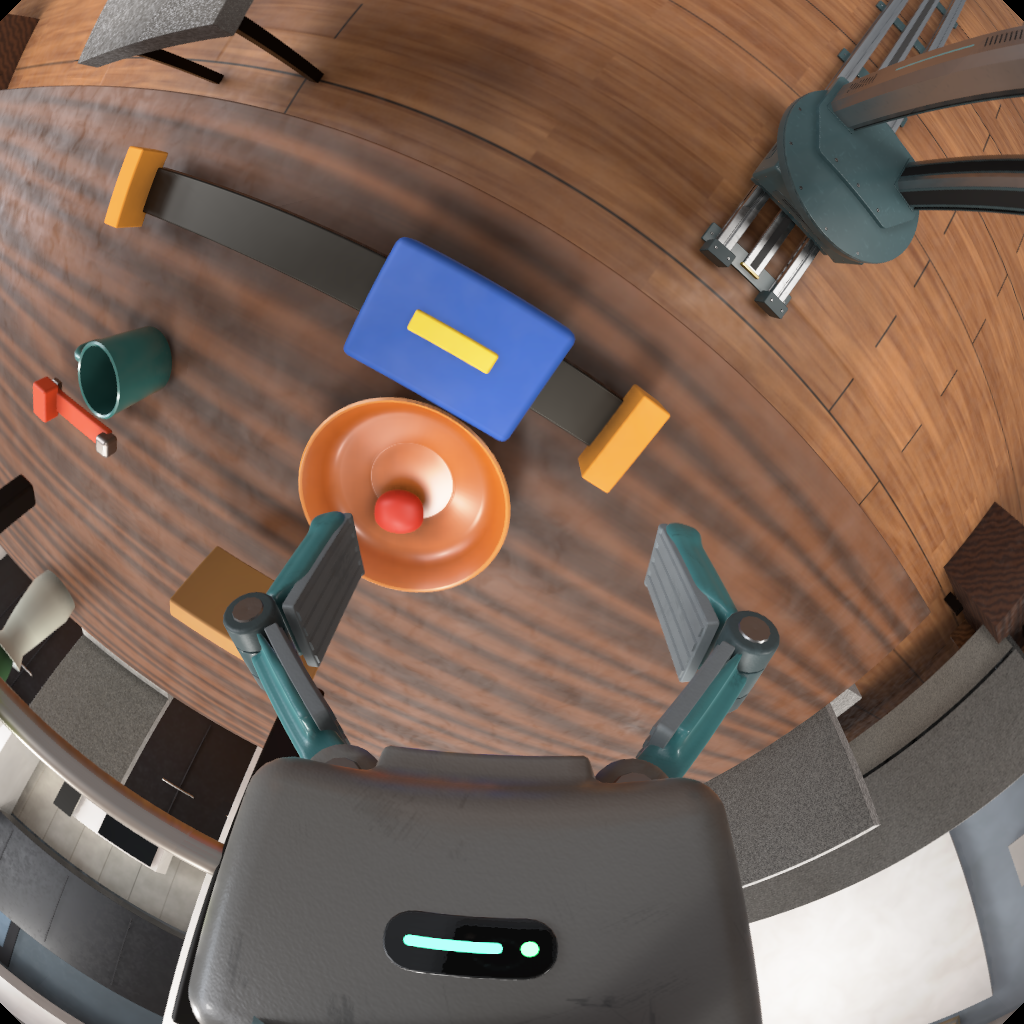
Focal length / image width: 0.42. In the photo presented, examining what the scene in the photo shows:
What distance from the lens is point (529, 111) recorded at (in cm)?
70.4

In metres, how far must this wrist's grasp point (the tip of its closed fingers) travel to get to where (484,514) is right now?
0.234

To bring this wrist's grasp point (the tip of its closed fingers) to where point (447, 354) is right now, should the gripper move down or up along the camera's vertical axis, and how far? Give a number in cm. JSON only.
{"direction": "up", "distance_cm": 11.0}

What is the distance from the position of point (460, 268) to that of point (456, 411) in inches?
3.66

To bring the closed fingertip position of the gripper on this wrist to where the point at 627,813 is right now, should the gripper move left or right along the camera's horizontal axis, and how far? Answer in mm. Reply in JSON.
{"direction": "right", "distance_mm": 17}

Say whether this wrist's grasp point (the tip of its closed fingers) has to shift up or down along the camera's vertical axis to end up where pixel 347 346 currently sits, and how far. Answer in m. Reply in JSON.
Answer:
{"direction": "up", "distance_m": 0.120}

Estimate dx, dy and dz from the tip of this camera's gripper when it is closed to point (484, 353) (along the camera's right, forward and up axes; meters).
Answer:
(-0.014, 0.115, 0.109)

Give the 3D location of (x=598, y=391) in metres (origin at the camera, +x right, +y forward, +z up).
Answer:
(0.063, 0.298, 0.088)

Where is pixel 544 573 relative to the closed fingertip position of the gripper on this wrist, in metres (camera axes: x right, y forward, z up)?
(0.035, 0.288, -0.050)

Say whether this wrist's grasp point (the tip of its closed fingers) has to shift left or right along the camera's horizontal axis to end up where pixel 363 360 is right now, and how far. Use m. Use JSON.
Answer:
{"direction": "left", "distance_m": 0.095}

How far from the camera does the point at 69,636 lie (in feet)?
6.032

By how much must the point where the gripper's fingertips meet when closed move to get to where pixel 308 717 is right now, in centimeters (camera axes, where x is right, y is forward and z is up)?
(-3.6, -6.7, -2.7)

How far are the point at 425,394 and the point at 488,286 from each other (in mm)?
81

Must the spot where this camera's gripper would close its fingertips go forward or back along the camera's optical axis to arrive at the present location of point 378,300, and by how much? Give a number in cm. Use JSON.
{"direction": "forward", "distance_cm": 10.0}

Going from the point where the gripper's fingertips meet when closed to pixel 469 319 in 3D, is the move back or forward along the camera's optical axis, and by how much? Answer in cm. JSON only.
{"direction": "forward", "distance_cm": 10.6}

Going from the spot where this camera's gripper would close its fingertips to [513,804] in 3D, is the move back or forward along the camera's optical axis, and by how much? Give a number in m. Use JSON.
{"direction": "back", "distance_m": 0.090}

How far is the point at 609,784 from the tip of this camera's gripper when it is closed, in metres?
0.091

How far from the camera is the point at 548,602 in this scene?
443 mm

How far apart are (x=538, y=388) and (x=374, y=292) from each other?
0.122 metres

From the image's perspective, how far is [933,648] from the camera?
63.97 inches
